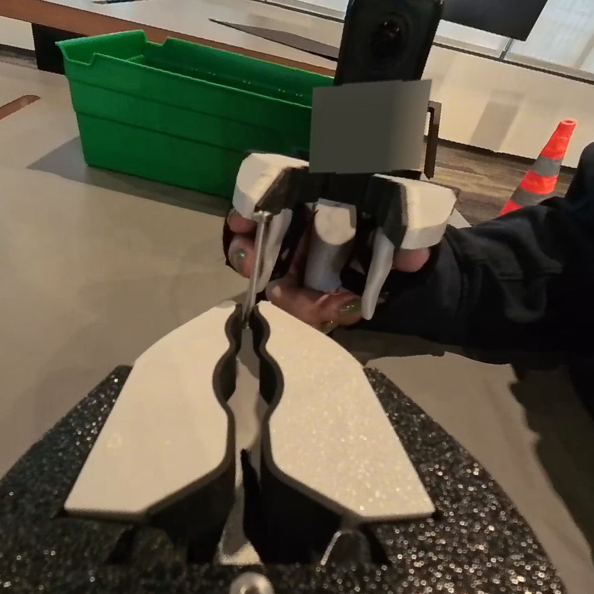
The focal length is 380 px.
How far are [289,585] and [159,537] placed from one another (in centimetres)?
2.1

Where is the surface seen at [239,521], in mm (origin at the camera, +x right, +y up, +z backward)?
(-26, -97, -154)

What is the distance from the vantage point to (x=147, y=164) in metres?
0.384

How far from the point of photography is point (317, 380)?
9.1cm

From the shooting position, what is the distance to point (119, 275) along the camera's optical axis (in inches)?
10.33

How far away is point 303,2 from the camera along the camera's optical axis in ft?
11.053

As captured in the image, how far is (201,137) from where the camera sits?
1.196ft

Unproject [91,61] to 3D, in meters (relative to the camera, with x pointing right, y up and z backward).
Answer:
(-0.176, 0.198, -0.322)

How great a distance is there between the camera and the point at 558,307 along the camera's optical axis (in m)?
0.304

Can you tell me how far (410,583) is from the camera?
0.164ft

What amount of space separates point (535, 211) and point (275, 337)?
0.298m

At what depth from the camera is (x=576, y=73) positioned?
380.4cm

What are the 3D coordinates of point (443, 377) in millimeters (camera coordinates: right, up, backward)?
(97, -57, -271)

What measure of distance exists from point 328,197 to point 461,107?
4154 mm

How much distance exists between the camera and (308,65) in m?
0.692
